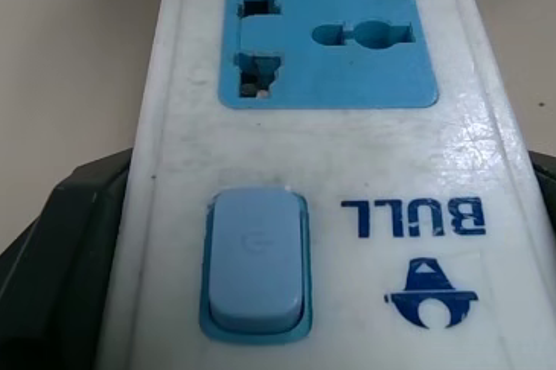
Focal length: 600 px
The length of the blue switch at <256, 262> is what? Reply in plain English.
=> 0.02 m or so.
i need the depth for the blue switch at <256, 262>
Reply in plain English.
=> It's 0.07 m away.
